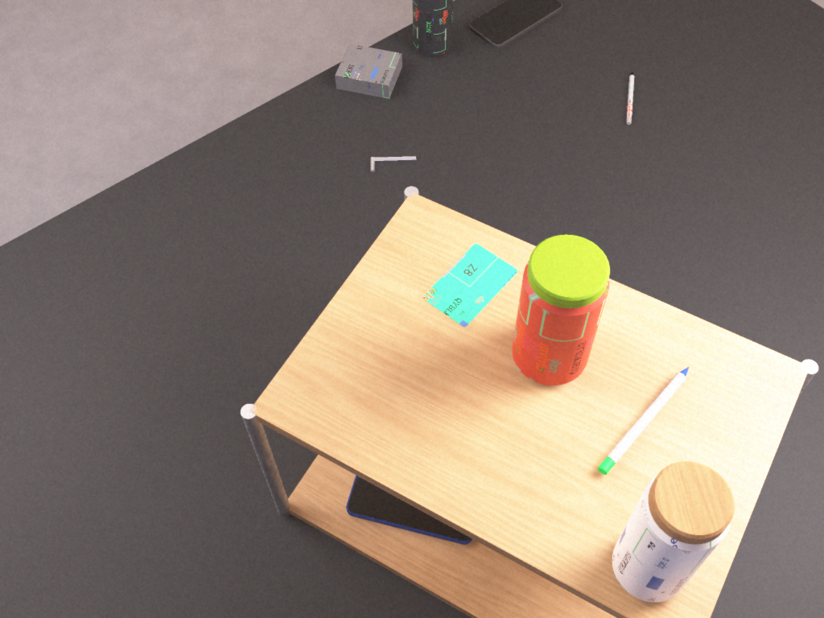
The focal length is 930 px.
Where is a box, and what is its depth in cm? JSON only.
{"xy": [368, 71], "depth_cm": 138.7}
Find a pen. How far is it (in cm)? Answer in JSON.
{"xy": [630, 99], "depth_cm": 137.8}
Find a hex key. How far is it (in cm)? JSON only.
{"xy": [389, 158], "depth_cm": 132.5}
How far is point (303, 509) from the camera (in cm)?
103.5
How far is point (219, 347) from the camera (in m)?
1.17
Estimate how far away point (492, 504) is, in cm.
78.8
